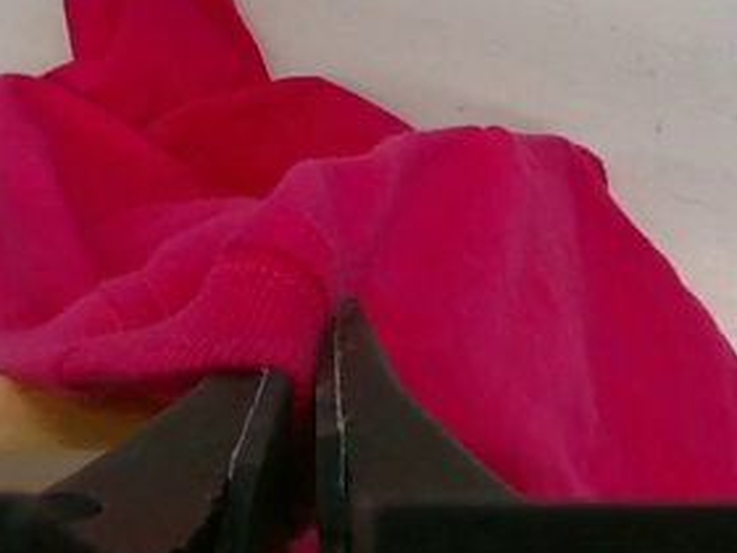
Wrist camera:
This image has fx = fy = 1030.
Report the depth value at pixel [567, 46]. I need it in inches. 16 in
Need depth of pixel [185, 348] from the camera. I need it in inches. 5 in
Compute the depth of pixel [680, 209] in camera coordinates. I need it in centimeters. 39 cm
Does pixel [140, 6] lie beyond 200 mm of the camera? Yes
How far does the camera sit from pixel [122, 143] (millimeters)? 367 mm
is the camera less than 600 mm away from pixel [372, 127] Yes
